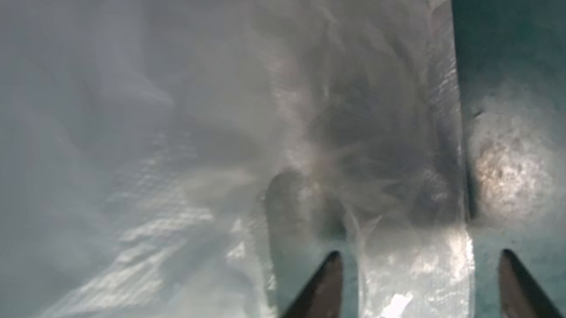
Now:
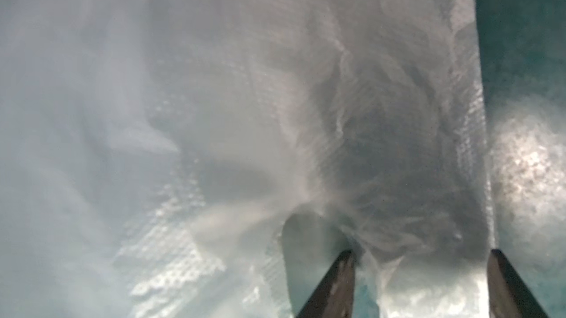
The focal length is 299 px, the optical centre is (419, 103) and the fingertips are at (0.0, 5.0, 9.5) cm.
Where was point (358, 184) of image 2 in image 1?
[341, 146]
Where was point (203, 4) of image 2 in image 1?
out of view
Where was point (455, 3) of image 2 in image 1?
out of view
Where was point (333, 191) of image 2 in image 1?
[318, 152]
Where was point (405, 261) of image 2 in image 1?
[383, 220]
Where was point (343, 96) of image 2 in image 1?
[330, 62]
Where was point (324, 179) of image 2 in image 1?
[310, 140]
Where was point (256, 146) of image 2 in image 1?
[247, 108]
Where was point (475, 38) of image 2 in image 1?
[449, 15]
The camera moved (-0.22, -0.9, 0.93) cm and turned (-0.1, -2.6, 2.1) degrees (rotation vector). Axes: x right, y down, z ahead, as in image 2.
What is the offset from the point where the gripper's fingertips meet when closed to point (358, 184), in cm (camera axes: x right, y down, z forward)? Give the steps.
In image 1: (341, 146)
Lens distortion: small
With the camera's turn undone = (341, 146) rotated by (0.1, 2.6, -2.1) degrees = (357, 148)
Shift in y = 148 − 184 = -36 px
Pixels from centre = 148 − 103 = 45 px
Depth = (focal length × move down − pixels from centre × move ahead) ÷ shift = (299 × (-0.9) − 45 × 0.93) ÷ (-36) = (-269.1 − 41.85) ÷ (-36) = -310.95 ÷ (-36) = 8.6 cm
Right of the camera = (x − centre x) × depth ÷ focal length = (358 − 419) × 8.6 ÷ 299 = -1.8 cm
Down from the camera = (y − centre y) × depth ÷ focal length = (184 − 103) × 8.6 ÷ 299 = 2.3 cm
From the fingertips = (right, down, depth) − fingertips = (-1.8, 2.3, 8.6) − (0.0, 5.0, 9.5) = (-1.8, -2.7, -0.9) cm
Between the fingers? no
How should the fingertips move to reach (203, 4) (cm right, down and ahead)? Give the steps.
In image 1: out of view, so can't triangulate
Estimated depth ≈ 7.7 cm
Right of the camera ≈ -5.6 cm
Down from the camera ≈ -2.4 cm
From the fingertips = (right, down, depth) − fingertips = (-5.6, -2.4, 7.7) − (0.0, 5.0, 9.5) = (-5.6, -7.4, -1.8) cm
Between the fingers? no
